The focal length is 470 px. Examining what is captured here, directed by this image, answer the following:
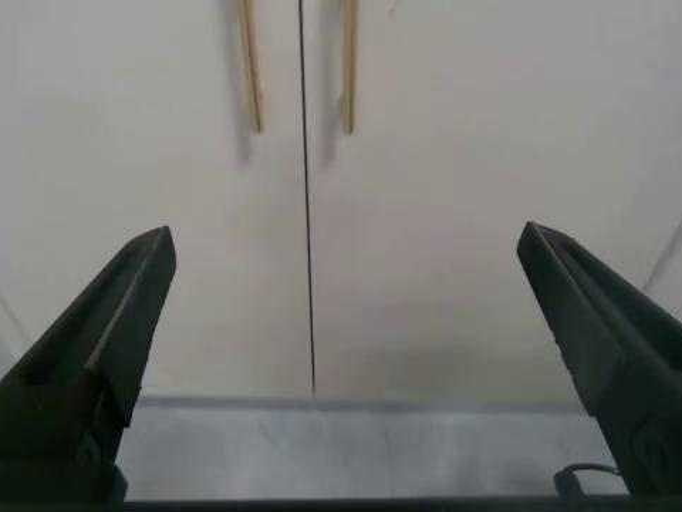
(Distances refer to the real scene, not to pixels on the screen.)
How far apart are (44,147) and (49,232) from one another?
4.14 inches

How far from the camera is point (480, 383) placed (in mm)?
708

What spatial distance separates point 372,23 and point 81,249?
37.7 cm

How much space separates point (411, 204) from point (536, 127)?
0.428 ft

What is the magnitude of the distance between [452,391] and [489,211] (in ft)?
1.143

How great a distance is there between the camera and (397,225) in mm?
491

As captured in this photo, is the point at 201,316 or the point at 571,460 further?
the point at 571,460

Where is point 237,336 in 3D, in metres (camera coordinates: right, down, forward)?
(-0.136, 0.105, 0.605)

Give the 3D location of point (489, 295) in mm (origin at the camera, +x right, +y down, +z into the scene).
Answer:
(179, 47, 573)

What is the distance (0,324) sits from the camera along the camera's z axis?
56.5 centimetres

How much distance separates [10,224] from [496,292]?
21.55 inches

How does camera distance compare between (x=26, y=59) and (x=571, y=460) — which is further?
(x=571, y=460)

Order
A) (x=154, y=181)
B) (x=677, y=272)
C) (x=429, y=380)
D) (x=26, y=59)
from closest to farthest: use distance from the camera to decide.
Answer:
(x=26, y=59) < (x=154, y=181) < (x=677, y=272) < (x=429, y=380)

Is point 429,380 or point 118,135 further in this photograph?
point 429,380

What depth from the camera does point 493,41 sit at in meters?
0.371

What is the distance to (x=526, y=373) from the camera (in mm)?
694

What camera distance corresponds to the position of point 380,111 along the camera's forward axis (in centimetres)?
40.5

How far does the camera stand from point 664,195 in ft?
1.585

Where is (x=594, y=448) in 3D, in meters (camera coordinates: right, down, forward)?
(0.425, 0.324, 0.794)

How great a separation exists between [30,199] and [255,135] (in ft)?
0.789

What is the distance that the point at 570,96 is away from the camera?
40.5cm

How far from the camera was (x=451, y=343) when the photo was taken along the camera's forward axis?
635 mm

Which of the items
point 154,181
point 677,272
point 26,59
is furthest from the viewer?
point 677,272
